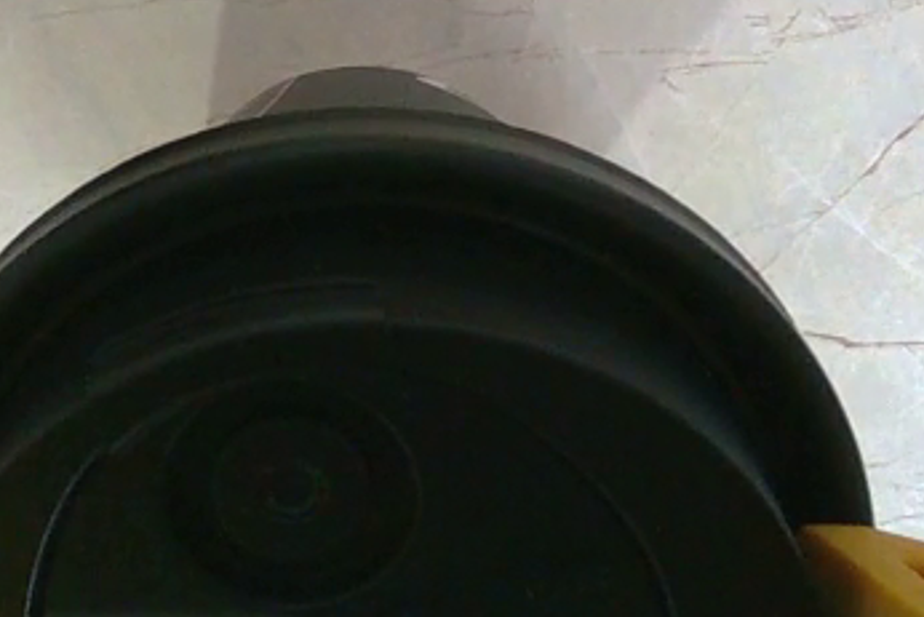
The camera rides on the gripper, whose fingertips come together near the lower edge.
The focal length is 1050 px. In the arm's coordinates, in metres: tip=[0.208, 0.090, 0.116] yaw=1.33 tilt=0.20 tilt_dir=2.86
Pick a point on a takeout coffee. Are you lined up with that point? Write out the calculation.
Takeout coffee: pixel (359, 540)
Spot straight below the gripper: (362, 594)
Gap right in the image ≈ 0.000 m
Gap up in the image ≈ 0.012 m
Image right, in the arm's axes = (cos(yaw), sin(yaw)) = (cos(1.33), sin(1.33)) = (0.238, 0.971)
Image up, in the arm's axes = (-sin(yaw), cos(yaw)) = (-0.971, 0.238)
Move = gap right × image right + gap up × image up = 0.000 × (0.238, 0.971) + 0.012 × (-0.971, 0.238) = (-0.012, 0.003) m
Goal = tip + move = (0.208, 0.090) + (-0.012, 0.003) = (0.196, 0.093) m
Distance to move = √((-0.012)² + 0.003²) = 0.012 m
Lined up (within 0.02 m)? 0.012 < 0.02, so yes
